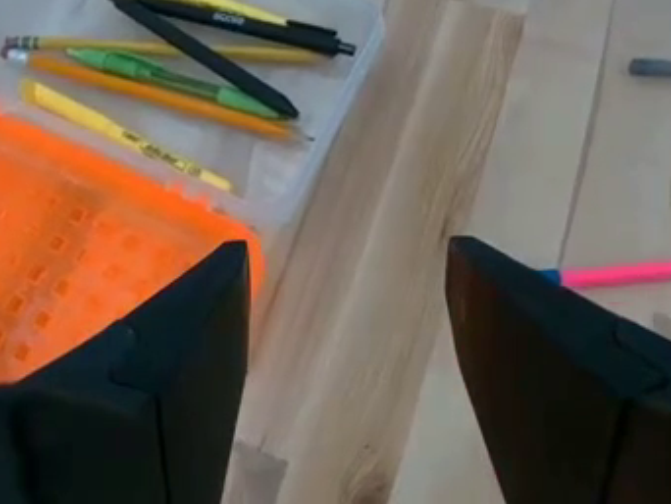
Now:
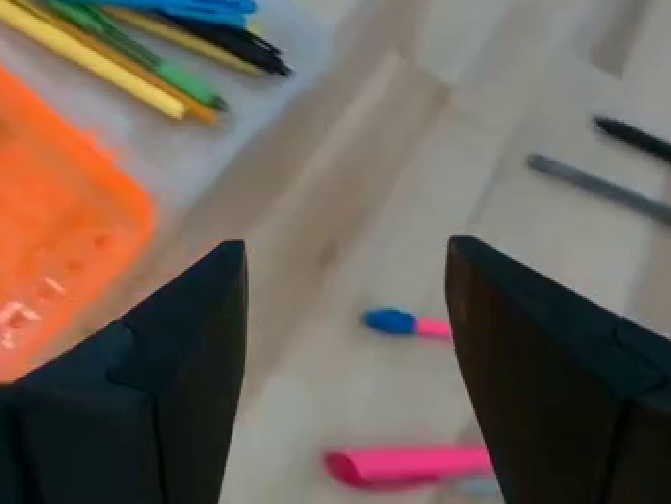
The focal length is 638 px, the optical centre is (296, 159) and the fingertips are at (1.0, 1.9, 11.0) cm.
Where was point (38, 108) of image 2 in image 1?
[116, 171]
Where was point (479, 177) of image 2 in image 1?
[582, 104]
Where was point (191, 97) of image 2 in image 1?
[257, 116]
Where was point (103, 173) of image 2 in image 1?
[197, 217]
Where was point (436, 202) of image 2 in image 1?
[542, 144]
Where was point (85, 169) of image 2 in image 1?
[180, 218]
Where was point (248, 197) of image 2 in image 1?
[349, 194]
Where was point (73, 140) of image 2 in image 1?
[159, 195]
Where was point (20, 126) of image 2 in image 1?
[106, 193]
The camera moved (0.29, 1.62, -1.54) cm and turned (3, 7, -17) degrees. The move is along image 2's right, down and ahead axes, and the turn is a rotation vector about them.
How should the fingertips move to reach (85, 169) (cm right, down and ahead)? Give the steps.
Match in image 1: (180, 218)
Lens distortion: small
Corrected for the turn = (180, 218) rotated by (-3, -7, 17) degrees = (80, 204)
Shift in y = 204 - 169 = 35 px
Pixels from centre = 204 - 159 = 45 px
Depth = (focal length * move down - pixels from centre * move ahead) / shift = (638 * 1.62 - 45 * (-1.54)) / 35 = (1033.56 - (-69.3)) / 35 = 1102.86 / 35 = 31.5 cm
Right of the camera = (x - centre x) * depth / focal length = (85 - 296) * 31.5 / 638 = -10.4 cm
Down from the camera = (y - centre y) * depth / focal length = (169 - 159) * 31.5 / 638 = 0.5 cm
Offset = (right, down, depth) - fingertips = (-10.4, 0.5, 31.5) - (1.0, 1.9, 11.0) = (-11.4, -1.4, 20.5) cm
Is that point where the fingertips would close? no
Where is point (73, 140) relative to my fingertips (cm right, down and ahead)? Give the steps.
Match in image 1: (159, 195)
Lens distortion: small
Corrected for the turn = (159, 195) rotated by (-3, -7, 17) degrees = (66, 175)
Shift in y = 175 - 140 = 35 px
Pixels from centre = 175 - 159 = 16 px
Depth = (focal length * move down - pixels from centre * move ahead) / shift = (638 * 1.62 - 16 * (-1.54)) / 35 = (1033.56 - (-24.64)) / 35 = 1058.2 / 35 = 30.2 cm
Right of the camera = (x - centre x) * depth / focal length = (73 - 296) * 30.2 / 638 = -10.6 cm
Down from the camera = (y - centre y) * depth / focal length = (140 - 159) * 30.2 / 638 = -0.9 cm
Offset = (right, down, depth) - fingertips = (-10.6, -0.9, 30.2) - (1.0, 1.9, 11.0) = (-11.6, -2.8, 19.2) cm
Is that point where the fingertips would close? no
